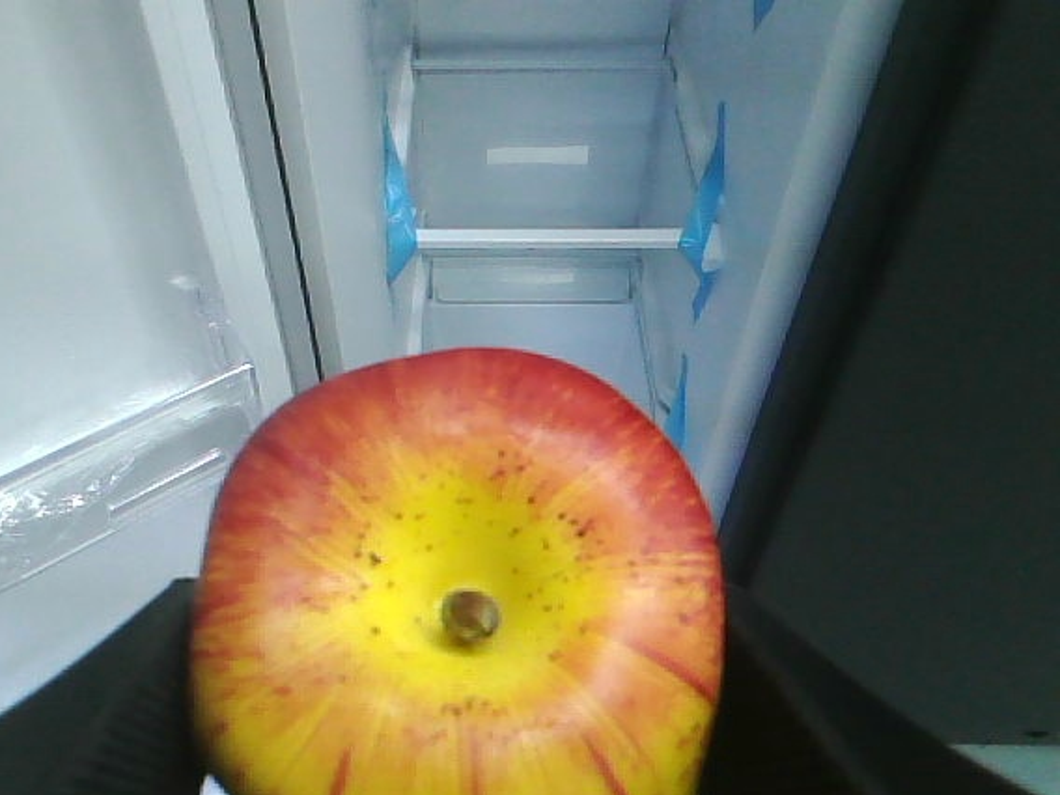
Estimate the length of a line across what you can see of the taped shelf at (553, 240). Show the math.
True size ≈ 22.5 cm
Opposite edges: (417, 240), (678, 240)
Apparent size = 678 − 417 = 261 px
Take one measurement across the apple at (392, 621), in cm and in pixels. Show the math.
True size ≈ 5.5 cm
Opposite edges: (195, 621), (723, 621)
Apparent size = 723 − 195 = 528 px
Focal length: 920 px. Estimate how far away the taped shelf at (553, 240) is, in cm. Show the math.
Depth = focal length × true size ÷ apparent size = 920 × 22.5 ÷ 261 = 79.3 cm
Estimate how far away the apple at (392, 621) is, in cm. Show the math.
Depth = focal length × true size ÷ apparent size = 920 × 5.5 ÷ 528 = 9.6 cm
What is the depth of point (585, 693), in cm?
8.4
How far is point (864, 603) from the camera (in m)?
0.87
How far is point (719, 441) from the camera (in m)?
0.82
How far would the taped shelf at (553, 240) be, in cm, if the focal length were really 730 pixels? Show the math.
Depth = focal length × true size ÷ apparent size = 730 × 22.5 ÷ 261 = 62.9 cm
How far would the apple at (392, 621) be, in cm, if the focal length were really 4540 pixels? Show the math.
Depth = focal length × true size ÷ apparent size = 4540 × 5.5 ÷ 528 = 47.3 cm
